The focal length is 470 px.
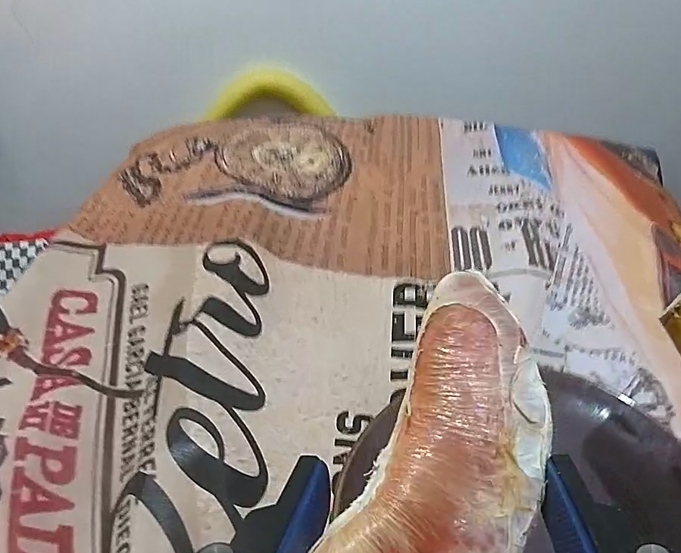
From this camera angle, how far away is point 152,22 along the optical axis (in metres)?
0.970

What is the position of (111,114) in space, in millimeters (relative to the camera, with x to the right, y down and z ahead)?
(-621, -442, 1084)

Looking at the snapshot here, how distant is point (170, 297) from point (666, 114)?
158.6 cm

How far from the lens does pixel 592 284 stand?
0.321 m

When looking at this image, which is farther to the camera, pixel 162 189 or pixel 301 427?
pixel 162 189

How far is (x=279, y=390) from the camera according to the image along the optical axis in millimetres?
249

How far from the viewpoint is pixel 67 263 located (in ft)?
1.032

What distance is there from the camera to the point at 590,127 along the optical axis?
1245mm

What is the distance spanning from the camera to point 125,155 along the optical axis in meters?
1.158

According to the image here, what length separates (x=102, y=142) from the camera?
3.679 feet

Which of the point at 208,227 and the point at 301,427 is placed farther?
the point at 208,227

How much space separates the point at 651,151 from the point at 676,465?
1.303m

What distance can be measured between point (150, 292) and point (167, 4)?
988 millimetres

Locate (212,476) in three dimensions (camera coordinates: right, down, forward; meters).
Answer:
(-0.064, 0.090, 0.200)

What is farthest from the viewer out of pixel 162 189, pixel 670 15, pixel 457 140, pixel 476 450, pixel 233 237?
pixel 670 15

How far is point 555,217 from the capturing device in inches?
15.00

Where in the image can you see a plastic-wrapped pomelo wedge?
[444,487]

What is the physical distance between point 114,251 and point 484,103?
1.121 m
